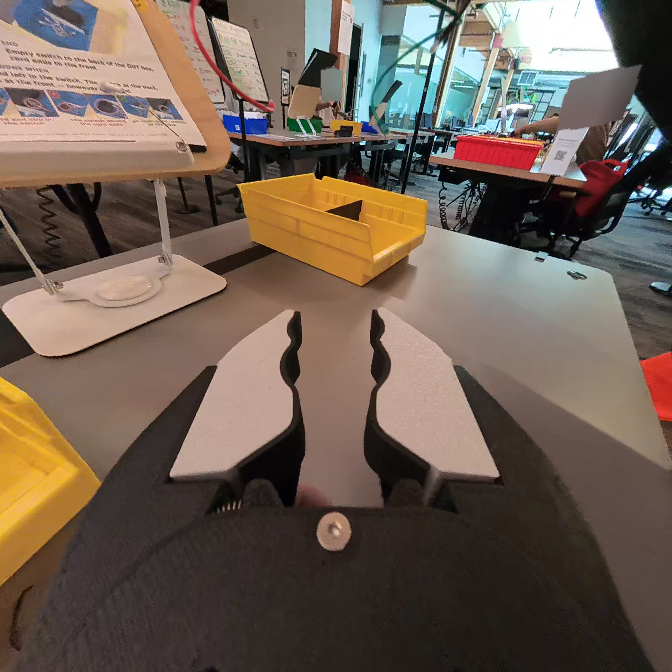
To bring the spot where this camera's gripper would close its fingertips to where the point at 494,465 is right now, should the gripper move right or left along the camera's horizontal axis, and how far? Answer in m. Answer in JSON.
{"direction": "right", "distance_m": 0.035}

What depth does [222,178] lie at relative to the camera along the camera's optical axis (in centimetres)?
409.3

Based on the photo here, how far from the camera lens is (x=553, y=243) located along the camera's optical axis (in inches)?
88.48

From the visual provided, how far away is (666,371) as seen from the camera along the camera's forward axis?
3.994ft

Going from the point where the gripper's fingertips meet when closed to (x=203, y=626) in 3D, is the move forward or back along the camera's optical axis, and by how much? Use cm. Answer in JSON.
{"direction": "back", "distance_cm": 10.3}

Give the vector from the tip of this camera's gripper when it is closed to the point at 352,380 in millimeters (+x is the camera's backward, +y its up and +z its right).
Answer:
(-160, -58, 17)

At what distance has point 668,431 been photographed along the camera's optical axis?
1212 millimetres

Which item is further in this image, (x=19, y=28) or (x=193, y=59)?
(x=193, y=59)

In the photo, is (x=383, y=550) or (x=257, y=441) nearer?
(x=383, y=550)

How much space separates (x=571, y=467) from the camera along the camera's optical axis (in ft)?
0.802

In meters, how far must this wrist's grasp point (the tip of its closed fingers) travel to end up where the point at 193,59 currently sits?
1.734

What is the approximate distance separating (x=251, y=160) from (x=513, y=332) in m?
2.561

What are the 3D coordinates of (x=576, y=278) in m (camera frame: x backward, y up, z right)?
(-0.554, 0.113, 0.473)

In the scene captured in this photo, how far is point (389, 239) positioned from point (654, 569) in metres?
0.547

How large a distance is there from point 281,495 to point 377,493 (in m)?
0.072

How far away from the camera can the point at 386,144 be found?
11.256 feet

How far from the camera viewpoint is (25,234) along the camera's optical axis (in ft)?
7.011

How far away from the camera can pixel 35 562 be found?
16.8 cm

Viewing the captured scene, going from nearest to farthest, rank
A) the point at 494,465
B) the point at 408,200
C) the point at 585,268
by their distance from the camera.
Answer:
the point at 494,465 < the point at 408,200 < the point at 585,268

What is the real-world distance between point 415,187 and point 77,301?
5.257 m

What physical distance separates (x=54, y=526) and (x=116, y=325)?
0.234 metres

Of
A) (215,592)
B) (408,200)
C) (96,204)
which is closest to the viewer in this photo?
(215,592)

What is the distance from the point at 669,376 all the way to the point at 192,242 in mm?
1875

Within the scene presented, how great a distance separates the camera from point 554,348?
0.375 meters

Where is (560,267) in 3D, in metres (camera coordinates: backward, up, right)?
(-0.590, 0.142, 0.469)

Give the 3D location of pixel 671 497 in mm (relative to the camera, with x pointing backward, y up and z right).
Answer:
(-231, -133, 275)

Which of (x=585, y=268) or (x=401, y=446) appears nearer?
(x=401, y=446)
